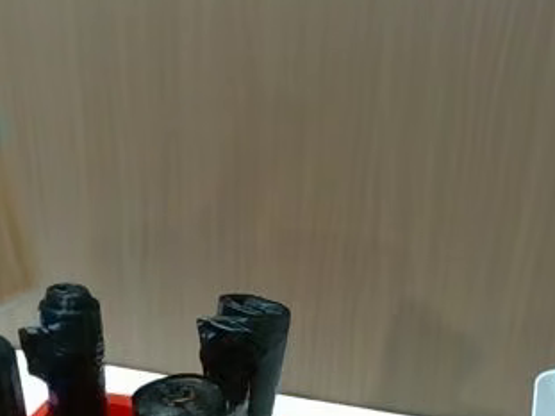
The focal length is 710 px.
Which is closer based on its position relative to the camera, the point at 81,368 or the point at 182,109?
the point at 81,368

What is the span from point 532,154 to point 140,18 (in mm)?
329

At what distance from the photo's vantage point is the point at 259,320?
41.7 centimetres

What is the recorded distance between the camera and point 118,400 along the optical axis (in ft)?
1.612

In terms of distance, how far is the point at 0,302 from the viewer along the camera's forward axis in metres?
0.253

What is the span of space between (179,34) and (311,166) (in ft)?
0.502

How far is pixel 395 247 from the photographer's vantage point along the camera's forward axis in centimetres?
59.1

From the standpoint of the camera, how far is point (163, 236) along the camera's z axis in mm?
639

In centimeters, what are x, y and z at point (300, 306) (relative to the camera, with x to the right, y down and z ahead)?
(2.0, 8.8, 62.4)

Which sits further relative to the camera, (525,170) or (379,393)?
(379,393)

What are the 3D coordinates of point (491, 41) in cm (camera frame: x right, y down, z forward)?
(15.3, -11.8, 53.6)

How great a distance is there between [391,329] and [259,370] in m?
0.220

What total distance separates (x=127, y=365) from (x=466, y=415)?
12.79 inches

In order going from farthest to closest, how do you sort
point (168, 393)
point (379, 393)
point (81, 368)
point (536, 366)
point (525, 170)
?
1. point (379, 393)
2. point (536, 366)
3. point (525, 170)
4. point (81, 368)
5. point (168, 393)

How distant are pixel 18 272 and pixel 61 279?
0.437m

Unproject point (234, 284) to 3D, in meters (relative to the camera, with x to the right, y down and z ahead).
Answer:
(-0.039, 0.070, 0.634)

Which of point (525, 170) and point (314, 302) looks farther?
point (314, 302)

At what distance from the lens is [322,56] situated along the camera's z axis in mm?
567

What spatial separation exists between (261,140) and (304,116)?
1.60 inches

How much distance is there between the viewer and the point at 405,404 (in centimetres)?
62.5

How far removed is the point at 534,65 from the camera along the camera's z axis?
0.532 meters

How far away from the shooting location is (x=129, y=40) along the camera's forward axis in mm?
600

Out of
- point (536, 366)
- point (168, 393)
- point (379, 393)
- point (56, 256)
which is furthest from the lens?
point (56, 256)
